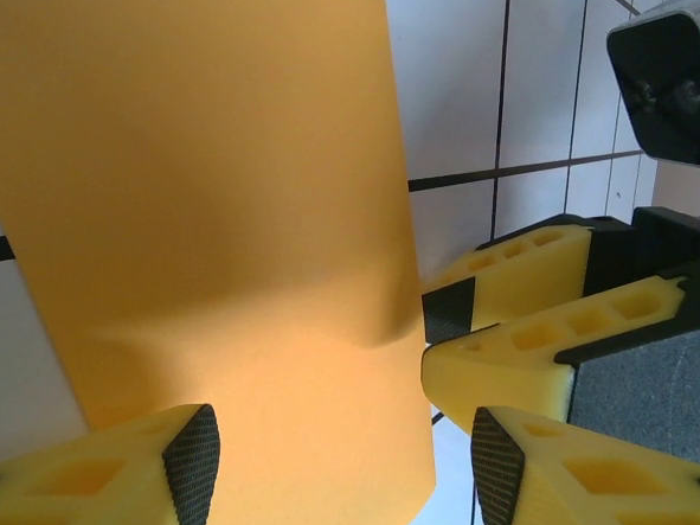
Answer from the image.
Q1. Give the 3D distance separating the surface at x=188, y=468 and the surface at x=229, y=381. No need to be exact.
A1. 36 mm

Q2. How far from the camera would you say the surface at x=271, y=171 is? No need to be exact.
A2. 112 mm

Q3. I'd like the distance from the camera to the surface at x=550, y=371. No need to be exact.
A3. 101 mm

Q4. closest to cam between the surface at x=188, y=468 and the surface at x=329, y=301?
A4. the surface at x=188, y=468

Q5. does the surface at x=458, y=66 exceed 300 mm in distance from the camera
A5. no

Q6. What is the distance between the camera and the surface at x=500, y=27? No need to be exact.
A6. 187 mm

